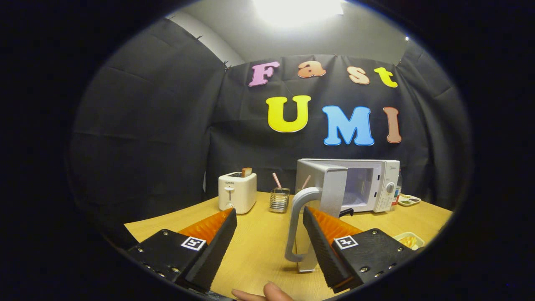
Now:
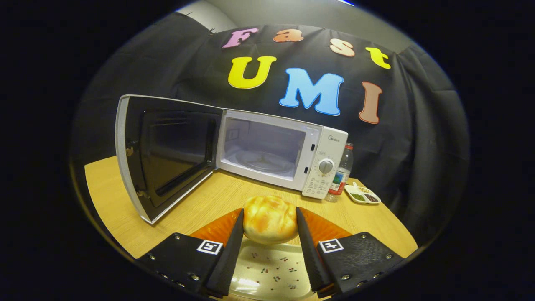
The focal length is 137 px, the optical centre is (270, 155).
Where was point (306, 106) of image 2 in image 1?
[347, 142]
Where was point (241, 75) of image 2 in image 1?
[281, 118]
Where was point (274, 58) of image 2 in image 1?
[308, 97]
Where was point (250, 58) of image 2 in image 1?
[285, 99]
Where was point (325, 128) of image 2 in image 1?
[387, 162]
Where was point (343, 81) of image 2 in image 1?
[370, 112]
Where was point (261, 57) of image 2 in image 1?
[296, 97]
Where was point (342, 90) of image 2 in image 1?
[372, 120]
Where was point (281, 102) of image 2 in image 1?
[326, 141]
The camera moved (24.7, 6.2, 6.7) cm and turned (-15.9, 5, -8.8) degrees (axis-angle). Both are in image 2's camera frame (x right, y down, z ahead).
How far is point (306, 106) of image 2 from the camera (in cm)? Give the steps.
In image 1: (347, 142)
Lens distortion: too large to triangulate
Depth: about 67.3 cm
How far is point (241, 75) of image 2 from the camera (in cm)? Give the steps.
In image 1: (281, 118)
Lens distortion: too large to triangulate
Depth: about 71.5 cm
